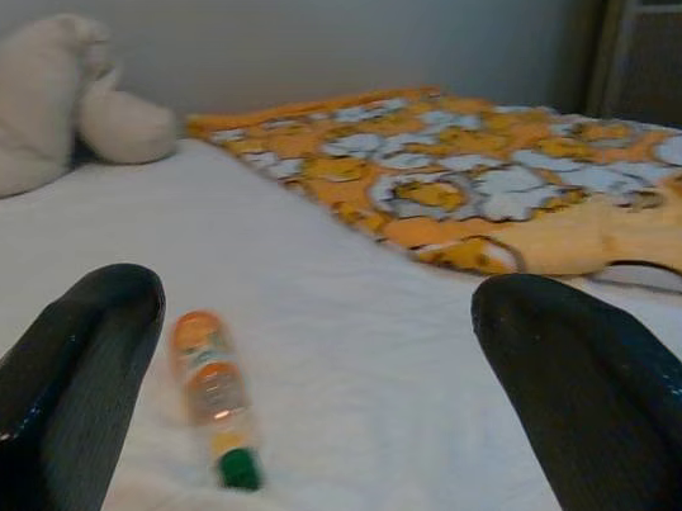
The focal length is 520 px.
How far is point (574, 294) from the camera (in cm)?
8.4
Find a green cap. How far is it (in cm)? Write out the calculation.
Position in the image: (240, 469)
Opposite edges: (218, 469), (257, 469)
Apparent span = 257 - 218 = 39 px
Real span ~ 2.9 cm
Distance from the camera = focal length * real span / apparent span = 520 * 2.9 / 39 = 38.7 cm
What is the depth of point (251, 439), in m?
0.41
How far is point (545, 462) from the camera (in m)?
0.08
